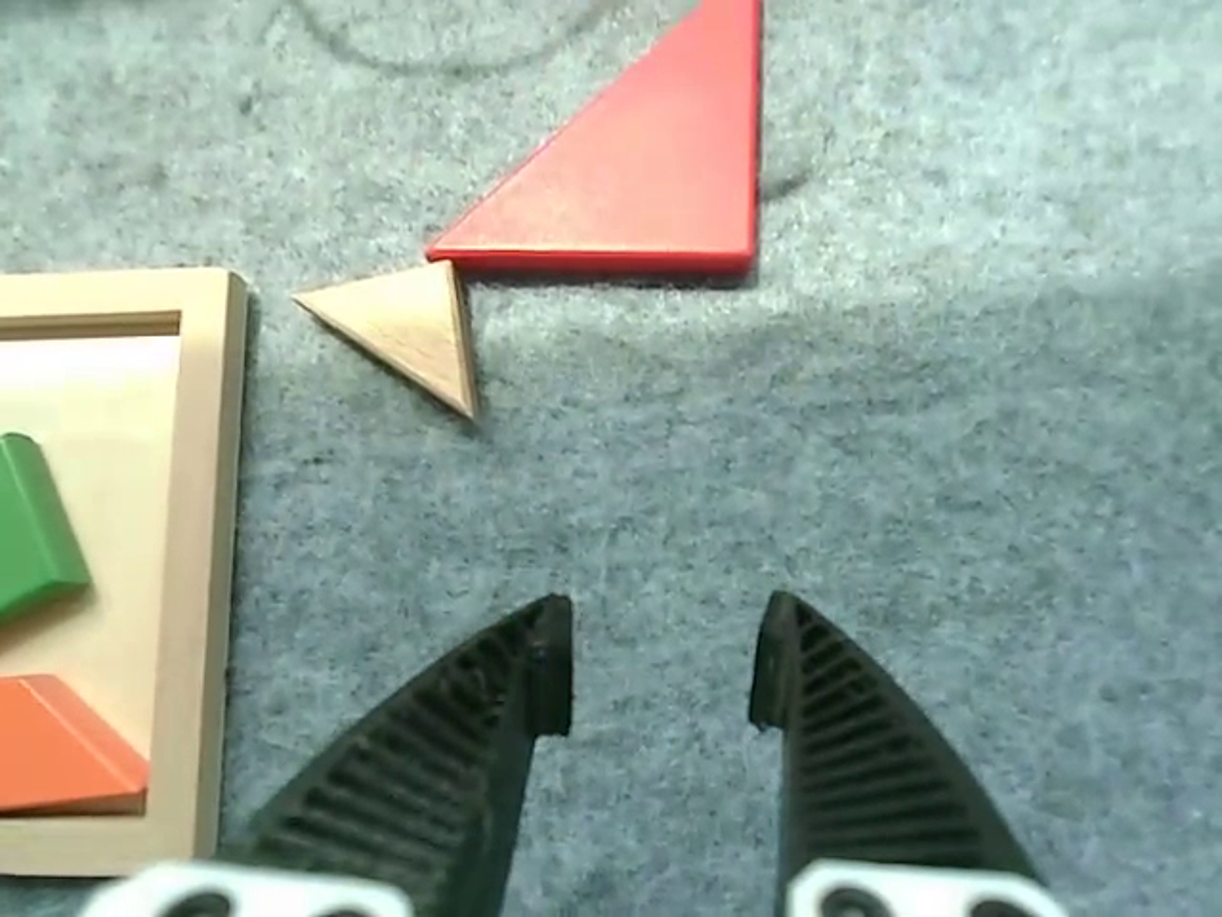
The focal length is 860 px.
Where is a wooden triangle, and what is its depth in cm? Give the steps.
Position in the image: (413, 325)
Edges: (382, 360), (448, 262)
Size in the image = √((448 − 382)² + (360 − 262)²) = 118 px
True size ≈ 2.4 cm
Depth = focal length × true size ÷ size in the image = 860 × 2.4 ÷ 118 = 17.5 cm
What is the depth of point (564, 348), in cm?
18.3
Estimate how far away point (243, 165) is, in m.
0.197
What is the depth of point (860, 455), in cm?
17.5
